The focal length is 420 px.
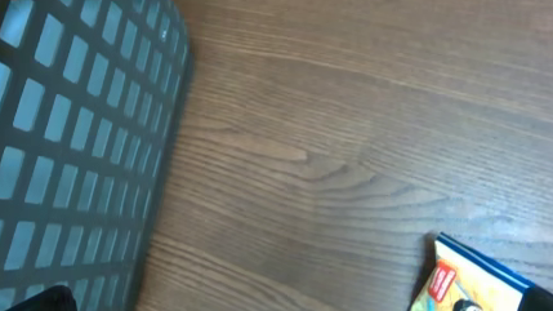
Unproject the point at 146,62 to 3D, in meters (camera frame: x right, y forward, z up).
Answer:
(-0.101, 0.329, 0.072)

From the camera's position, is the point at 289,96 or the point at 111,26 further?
the point at 289,96

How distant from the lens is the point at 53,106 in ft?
0.775

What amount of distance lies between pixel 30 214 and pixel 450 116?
33.7cm

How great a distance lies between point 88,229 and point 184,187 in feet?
0.452

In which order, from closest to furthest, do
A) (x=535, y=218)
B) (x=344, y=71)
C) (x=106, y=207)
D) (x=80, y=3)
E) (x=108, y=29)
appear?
(x=80, y=3) < (x=108, y=29) < (x=106, y=207) < (x=535, y=218) < (x=344, y=71)

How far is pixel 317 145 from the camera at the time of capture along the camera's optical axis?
40.1 centimetres

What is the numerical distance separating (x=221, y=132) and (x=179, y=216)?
9.2 cm

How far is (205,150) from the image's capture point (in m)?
0.423

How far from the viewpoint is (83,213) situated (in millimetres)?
278

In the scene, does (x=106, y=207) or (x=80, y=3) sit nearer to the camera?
(x=80, y=3)

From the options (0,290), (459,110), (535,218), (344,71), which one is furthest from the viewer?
(344,71)

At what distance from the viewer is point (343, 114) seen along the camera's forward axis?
0.402 m

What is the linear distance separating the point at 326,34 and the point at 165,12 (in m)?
0.161

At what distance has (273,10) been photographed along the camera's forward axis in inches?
17.50

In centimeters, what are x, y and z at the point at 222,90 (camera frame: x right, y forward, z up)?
(-5.5, 43.5, 6.6)

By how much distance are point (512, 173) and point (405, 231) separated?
0.347 feet

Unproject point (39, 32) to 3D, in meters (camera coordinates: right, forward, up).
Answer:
(-0.121, 0.218, 0.063)

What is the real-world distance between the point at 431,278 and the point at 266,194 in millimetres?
163

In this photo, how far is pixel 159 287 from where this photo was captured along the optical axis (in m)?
0.401

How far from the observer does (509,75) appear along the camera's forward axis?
14.86 inches

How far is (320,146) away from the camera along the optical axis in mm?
400

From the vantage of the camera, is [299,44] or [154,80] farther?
[299,44]
